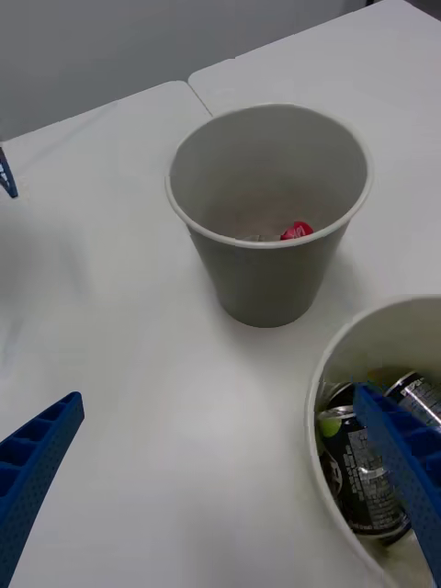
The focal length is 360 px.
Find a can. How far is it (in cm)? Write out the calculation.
Position in the image: (363, 492)
Endpoints: (327, 411), (385, 538)
Span in pixels = √((385 - 327)² + (538 - 411)²) = 140 px
Real span ≈ 12.0 cm
Distance = focal length × real span / span in pixels = 360 × 12.0 / 140 = 30.9 cm
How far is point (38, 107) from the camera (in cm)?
87.1
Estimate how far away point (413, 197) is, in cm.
59.8
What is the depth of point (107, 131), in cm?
79.4
